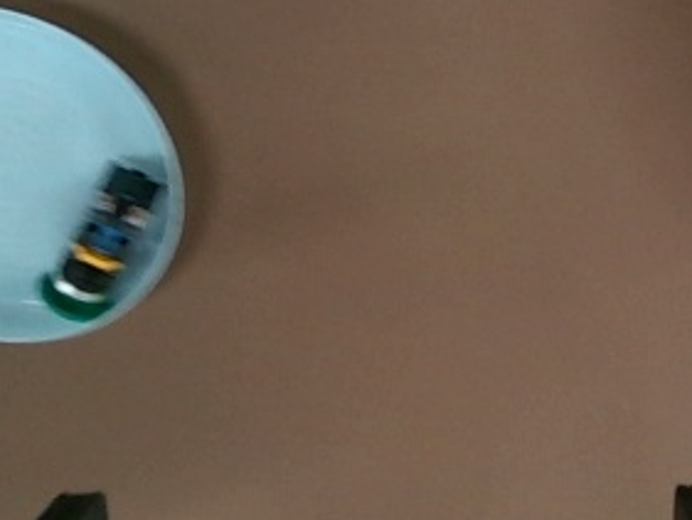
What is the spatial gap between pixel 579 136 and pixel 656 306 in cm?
11.5

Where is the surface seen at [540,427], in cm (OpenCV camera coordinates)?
(11.6, 9.9, 57.4)

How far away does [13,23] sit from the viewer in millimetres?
468

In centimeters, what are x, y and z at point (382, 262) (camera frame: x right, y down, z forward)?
(2.1, 0.1, 52.6)

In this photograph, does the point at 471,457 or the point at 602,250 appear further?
the point at 471,457

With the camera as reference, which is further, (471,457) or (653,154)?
(471,457)

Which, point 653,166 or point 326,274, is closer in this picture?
point 653,166

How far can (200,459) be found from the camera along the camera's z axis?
59.5 cm

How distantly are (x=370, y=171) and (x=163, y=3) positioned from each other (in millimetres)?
133

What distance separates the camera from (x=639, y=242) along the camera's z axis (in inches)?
20.16

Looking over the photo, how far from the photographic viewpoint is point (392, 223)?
51.5 centimetres

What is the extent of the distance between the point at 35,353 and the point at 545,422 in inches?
11.58

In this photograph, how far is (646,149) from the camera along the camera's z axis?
486 mm

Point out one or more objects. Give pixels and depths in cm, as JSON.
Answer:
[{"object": "green cap", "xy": [77, 309], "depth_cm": 51.5}]

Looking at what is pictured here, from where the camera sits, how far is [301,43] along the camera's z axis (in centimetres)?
47.0

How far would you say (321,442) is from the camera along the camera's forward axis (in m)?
0.59

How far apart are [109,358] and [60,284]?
7.2 centimetres

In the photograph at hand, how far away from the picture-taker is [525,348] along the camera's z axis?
0.55 meters
